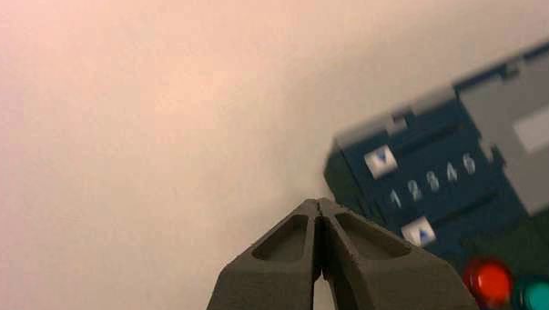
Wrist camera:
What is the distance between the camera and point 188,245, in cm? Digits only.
36.7

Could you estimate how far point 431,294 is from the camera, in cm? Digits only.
7.3

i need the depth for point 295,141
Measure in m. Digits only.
0.381

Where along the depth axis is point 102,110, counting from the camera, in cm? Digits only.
40.4

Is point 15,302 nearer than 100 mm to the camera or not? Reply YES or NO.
NO.

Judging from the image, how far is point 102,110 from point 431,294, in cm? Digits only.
39.4

